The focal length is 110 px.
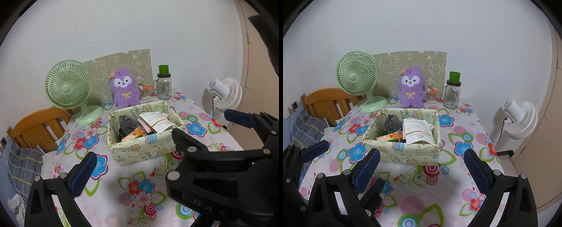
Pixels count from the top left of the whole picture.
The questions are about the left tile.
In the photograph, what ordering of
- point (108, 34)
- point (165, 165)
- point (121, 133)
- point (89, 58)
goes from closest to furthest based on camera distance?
1. point (165, 165)
2. point (121, 133)
3. point (108, 34)
4. point (89, 58)

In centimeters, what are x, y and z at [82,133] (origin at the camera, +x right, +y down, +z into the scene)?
(-26.2, 5.2, 43.5)

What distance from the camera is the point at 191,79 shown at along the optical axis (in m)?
0.684

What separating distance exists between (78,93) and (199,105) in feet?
2.965

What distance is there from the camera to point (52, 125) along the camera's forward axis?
584 millimetres

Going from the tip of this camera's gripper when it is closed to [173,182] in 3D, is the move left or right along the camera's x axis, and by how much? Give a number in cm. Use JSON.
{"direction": "right", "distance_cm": 2.0}

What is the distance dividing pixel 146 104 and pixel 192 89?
22.15 inches

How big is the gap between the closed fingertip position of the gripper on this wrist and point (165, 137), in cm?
13.3

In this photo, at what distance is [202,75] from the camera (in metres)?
0.677

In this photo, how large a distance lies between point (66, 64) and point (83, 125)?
0.303 m

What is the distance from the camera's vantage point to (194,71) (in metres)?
0.652

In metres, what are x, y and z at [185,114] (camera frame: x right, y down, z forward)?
(0.202, -0.035, 0.450)

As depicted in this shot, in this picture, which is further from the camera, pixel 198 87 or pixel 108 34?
pixel 198 87

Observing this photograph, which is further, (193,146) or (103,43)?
(103,43)

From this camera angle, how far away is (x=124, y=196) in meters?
0.219

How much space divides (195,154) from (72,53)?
0.678 m

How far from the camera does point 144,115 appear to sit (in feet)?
1.010

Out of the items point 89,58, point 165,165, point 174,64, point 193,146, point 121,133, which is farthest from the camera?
point 174,64

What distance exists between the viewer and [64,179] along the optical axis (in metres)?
0.063

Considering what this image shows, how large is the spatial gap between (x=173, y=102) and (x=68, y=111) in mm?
637

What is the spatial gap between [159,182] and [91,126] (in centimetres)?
39.1

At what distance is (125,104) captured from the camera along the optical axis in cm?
52.9

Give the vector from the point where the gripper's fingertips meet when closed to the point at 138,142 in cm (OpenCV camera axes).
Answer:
(-0.5, 0.9, 10.5)

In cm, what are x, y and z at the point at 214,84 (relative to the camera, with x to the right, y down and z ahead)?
(50.4, -26.1, 57.6)

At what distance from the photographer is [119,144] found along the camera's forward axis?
23.0 centimetres

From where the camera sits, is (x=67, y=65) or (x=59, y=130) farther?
(x=59, y=130)

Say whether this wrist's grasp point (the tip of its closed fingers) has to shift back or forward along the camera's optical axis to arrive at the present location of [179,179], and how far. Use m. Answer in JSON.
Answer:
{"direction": "back", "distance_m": 0.074}
